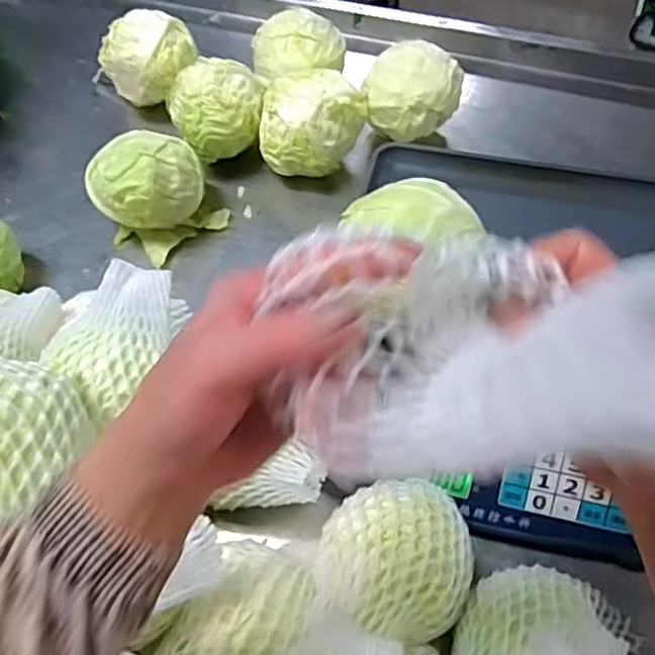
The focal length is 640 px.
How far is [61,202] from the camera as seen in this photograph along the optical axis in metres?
0.792

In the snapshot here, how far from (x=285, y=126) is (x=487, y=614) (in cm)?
53.6

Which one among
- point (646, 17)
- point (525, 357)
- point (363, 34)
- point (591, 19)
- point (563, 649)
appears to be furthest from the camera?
point (591, 19)

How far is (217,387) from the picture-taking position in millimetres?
232

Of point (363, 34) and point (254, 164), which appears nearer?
point (254, 164)

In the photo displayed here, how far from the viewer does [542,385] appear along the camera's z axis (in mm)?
189

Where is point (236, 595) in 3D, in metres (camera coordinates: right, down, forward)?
(-0.065, 0.191, 0.454)

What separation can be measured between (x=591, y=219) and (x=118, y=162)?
1.578ft

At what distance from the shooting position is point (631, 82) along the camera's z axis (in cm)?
83.9

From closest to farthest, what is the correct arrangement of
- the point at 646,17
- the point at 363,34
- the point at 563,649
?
the point at 563,649, the point at 363,34, the point at 646,17

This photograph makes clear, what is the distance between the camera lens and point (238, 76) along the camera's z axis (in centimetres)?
74.6

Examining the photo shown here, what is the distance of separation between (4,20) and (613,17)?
5.986 ft

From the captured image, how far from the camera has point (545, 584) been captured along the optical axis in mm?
472

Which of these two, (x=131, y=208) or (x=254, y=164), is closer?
(x=131, y=208)

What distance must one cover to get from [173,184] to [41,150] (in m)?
0.265

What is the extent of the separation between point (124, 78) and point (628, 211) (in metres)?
0.610

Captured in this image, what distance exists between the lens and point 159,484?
10.16 inches

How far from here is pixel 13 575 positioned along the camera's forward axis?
0.835 ft

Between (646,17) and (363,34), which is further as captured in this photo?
(646,17)

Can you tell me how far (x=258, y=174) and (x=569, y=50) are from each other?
442 millimetres

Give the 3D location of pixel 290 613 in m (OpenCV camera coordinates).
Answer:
(-0.027, 0.206, 0.462)

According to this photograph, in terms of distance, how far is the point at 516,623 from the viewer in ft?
1.448

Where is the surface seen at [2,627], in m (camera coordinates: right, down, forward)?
(-0.125, 0.116, 0.247)
